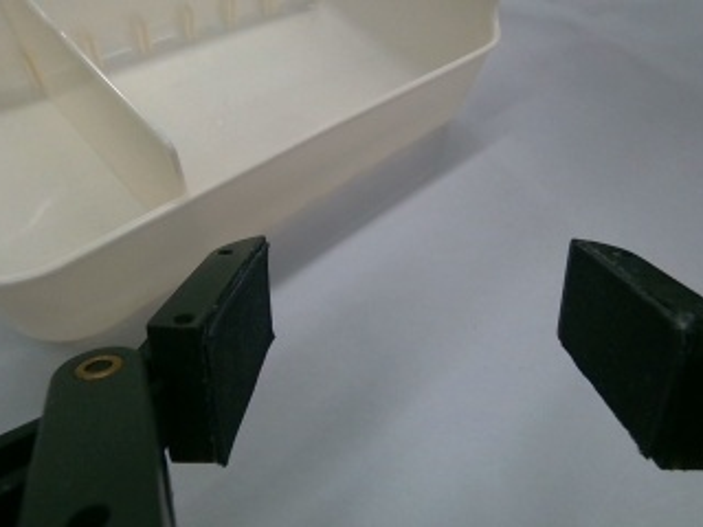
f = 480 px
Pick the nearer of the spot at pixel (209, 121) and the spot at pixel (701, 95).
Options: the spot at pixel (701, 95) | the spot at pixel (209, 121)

the spot at pixel (209, 121)

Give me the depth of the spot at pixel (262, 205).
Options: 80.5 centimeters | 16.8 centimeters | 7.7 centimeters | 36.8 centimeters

16.8 centimeters

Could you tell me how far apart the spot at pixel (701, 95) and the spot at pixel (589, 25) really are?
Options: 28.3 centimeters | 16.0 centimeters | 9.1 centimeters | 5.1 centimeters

9.1 centimeters

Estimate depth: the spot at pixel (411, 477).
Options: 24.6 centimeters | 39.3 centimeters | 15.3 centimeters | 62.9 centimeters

15.3 centimeters

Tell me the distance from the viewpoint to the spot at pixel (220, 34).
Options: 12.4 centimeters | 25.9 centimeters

25.9 centimeters

